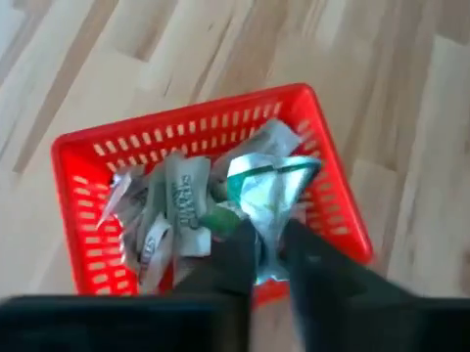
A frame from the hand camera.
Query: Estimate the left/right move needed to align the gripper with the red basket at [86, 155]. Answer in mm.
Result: Looks like 101mm to the left.
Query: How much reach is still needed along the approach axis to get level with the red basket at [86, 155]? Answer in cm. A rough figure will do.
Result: That'd be 8cm.
